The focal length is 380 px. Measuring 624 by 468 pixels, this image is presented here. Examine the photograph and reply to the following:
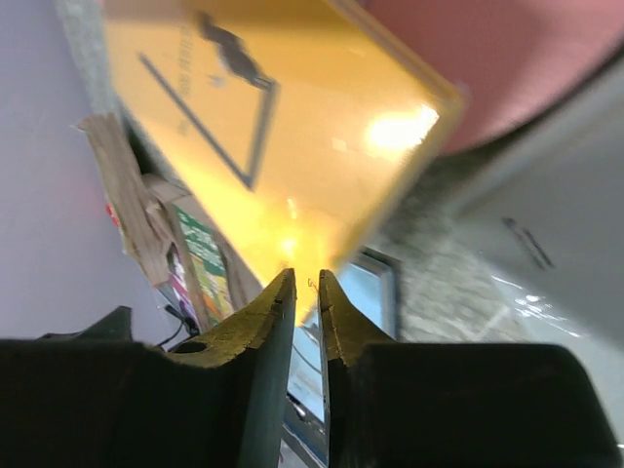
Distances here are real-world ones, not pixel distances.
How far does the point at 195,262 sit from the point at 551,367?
0.436 metres

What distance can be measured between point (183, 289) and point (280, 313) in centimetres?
45.7

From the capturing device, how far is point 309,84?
0.393ft

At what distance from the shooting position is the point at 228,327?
0.089m

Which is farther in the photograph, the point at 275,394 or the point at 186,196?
the point at 186,196

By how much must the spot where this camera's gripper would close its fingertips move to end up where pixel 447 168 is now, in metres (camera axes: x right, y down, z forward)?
(0.063, -0.047, 0.023)

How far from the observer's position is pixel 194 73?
172mm

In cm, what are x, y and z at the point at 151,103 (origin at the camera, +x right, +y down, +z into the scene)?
(-9.9, -7.6, 22.4)

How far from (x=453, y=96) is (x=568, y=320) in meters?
0.086

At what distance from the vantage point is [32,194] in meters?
0.618

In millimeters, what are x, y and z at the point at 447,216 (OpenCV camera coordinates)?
(61, -7, 183)

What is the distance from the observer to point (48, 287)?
2.240 feet

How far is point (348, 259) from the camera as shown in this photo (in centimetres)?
14.6

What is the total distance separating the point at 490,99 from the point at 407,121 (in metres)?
0.039

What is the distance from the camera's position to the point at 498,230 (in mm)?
134

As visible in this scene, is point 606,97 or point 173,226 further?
point 173,226

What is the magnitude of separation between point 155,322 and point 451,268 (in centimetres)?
82.0

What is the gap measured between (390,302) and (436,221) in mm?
65

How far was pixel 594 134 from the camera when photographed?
0.104m

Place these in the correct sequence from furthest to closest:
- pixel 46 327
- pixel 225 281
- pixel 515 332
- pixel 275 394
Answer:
pixel 46 327
pixel 225 281
pixel 515 332
pixel 275 394

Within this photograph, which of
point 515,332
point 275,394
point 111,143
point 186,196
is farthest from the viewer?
point 111,143

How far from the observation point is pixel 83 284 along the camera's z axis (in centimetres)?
72.4

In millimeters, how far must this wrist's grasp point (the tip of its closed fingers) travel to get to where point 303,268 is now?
17

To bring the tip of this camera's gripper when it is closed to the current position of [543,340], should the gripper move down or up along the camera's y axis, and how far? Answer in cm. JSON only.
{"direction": "down", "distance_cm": 2.0}

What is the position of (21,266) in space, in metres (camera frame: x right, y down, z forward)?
(-0.505, 0.059, 0.642)

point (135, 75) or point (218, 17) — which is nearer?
point (218, 17)

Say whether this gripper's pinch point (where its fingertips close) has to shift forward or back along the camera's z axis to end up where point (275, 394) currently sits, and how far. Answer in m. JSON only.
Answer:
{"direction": "back", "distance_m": 0.055}
